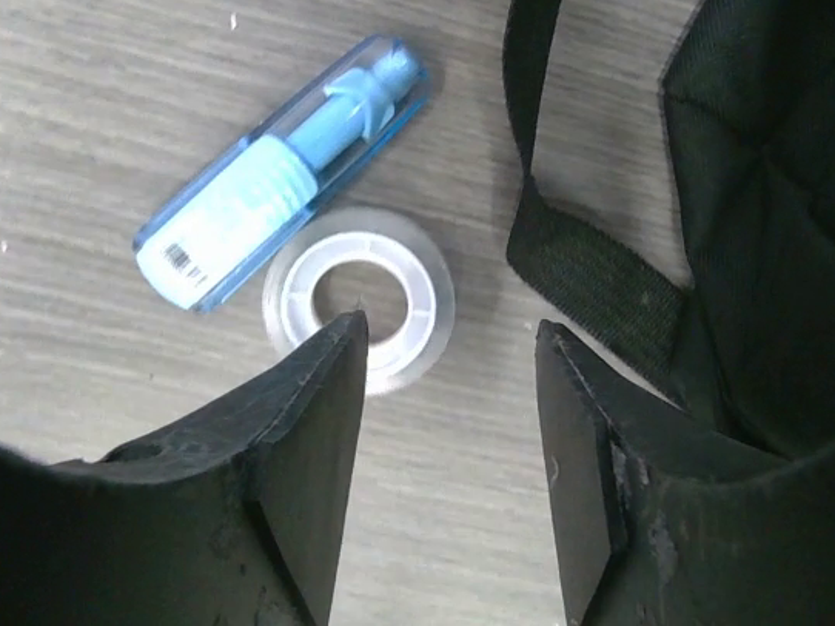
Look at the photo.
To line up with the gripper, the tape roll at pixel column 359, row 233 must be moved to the right in this image.
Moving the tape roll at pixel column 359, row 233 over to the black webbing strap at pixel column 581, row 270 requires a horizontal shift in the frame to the right.
